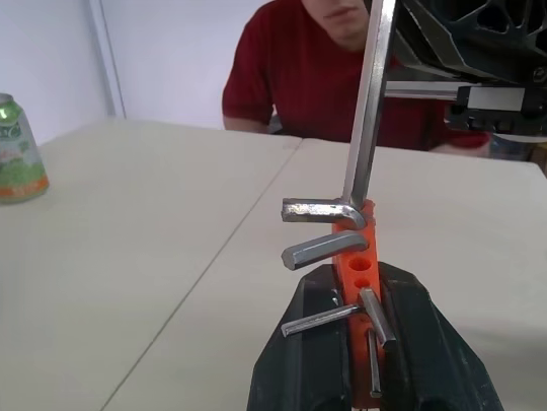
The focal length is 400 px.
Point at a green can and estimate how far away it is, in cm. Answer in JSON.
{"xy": [12, 149], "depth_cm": 42.0}
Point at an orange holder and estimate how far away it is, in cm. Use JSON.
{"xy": [359, 272], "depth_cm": 7.8}
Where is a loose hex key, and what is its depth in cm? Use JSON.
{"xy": [369, 112], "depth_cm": 7.3}
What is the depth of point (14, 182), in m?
0.431
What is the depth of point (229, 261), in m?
0.377
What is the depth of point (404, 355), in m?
0.064
